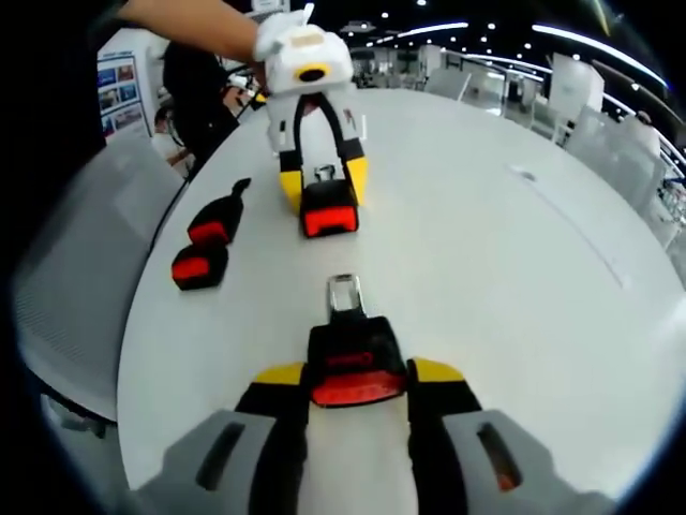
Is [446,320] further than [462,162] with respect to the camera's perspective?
No

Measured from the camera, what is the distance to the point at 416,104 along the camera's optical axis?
0.730 metres

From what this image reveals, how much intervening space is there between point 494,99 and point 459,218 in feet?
19.976

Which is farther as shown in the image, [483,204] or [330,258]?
[483,204]

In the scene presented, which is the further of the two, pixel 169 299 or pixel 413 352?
pixel 169 299

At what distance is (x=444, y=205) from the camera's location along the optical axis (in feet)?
0.751

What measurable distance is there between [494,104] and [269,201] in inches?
241.86

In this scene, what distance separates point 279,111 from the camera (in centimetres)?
17.5

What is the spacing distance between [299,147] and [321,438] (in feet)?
0.779

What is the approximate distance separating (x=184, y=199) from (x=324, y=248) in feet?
1.037

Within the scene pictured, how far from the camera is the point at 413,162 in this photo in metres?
0.308

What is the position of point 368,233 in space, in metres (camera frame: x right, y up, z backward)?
(0.016, 0.027, -0.205)

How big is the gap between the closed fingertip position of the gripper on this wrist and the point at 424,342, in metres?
0.045

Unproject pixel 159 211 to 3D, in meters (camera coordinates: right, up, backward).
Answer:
(-0.329, 0.089, -0.279)

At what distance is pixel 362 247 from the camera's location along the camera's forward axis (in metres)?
0.193

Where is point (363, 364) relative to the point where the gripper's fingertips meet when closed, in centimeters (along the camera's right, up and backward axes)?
(0.2, 1.3, 2.4)

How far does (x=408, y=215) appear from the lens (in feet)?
0.722

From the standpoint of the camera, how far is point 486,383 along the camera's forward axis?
108 mm

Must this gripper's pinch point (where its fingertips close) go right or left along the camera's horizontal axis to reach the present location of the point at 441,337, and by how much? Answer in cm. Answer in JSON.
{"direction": "right", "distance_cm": 5.5}

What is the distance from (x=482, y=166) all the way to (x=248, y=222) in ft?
1.176

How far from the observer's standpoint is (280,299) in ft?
0.534

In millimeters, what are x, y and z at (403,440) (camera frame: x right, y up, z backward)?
(29, -96, -93)

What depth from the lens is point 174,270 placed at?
0.156m

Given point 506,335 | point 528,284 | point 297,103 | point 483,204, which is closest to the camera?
point 506,335

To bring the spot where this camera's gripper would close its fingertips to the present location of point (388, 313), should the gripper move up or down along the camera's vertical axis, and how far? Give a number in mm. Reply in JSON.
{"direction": "up", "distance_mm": 28}

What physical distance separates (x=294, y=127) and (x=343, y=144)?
52 millimetres

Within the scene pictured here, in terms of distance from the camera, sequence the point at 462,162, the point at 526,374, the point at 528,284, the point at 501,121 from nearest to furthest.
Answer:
1. the point at 526,374
2. the point at 528,284
3. the point at 462,162
4. the point at 501,121
